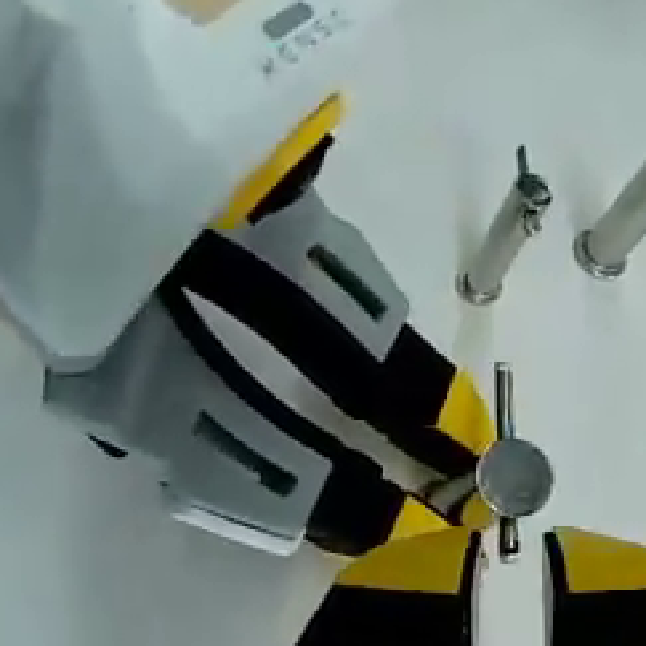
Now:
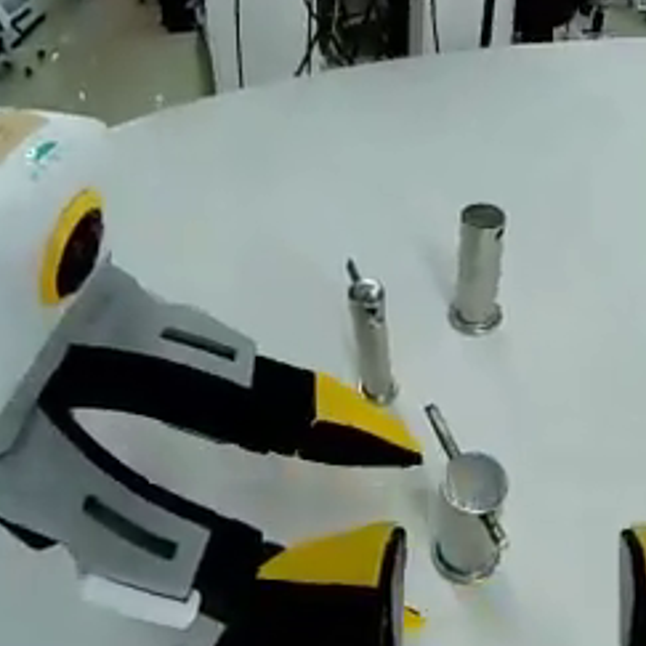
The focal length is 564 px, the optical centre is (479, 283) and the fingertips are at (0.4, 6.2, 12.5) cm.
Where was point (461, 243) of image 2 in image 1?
[633, 180]
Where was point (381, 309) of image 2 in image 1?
[539, 216]
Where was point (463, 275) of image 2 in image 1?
[616, 212]
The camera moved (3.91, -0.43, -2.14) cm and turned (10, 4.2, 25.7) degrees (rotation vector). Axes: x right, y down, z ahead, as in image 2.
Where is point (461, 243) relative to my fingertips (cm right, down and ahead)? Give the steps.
In image 1: (633, 180)
Lens distortion: small
With the camera's turn undone = (633, 180) rotated by (-10, -4.2, -25.7) degrees = (551, 232)
Disparity in x = 551 - 461 = 90 px
Pixels from centre = 551 - 479 = 72 px
Depth = (focal length * move right - pixels from centre * move ahead) / disparity = (564 * 3.91 - 72 * (-2.14)) / 90 = (2205.24 - (-154.08)) / 90 = 2359.32 / 90 = 26.2 cm
Right of the camera = (x - centre x) * depth / focal length = (461 - 479) * 26.2 / 564 = -0.8 cm
Down from the camera = (y - centre y) * depth / focal length = (243 - 283) * 26.2 / 564 = -1.9 cm
From the fingertips = (right, down, depth) - fingertips = (-0.8, -1.9, 26.2) - (0.4, 6.2, 12.5) = (-1.2, -8.1, 13.7) cm
Would the fingertips close on that exact spot? no
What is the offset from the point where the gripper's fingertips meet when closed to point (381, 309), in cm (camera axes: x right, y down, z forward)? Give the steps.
In image 1: (539, 216)
Lens distortion: small
With the camera's turn undone = (539, 216) rotated by (-10, -4.2, -25.7) degrees = (485, 302)
Disparity in x = 485 - 381 = 104 px
Pixels from centre = 485 - 479 = 6 px
Depth = (focal length * move right - pixels from centre * move ahead) / disparity = (564 * 3.91 - 6 * (-2.14)) / 104 = (2205.24 - (-12.84)) / 104 = 2218.08 / 104 = 21.3 cm
Right of the camera = (x - centre x) * depth / focal length = (381 - 479) * 21.3 / 564 = -3.7 cm
Down from the camera = (y - centre y) * depth / focal length = (309 - 283) * 21.3 / 564 = 1.0 cm
From the fingertips = (right, down, depth) - fingertips = (-3.7, 1.0, 21.3) - (0.4, 6.2, 12.5) = (-4.1, -5.2, 8.8) cm
Would the fingertips close on that exact spot? no
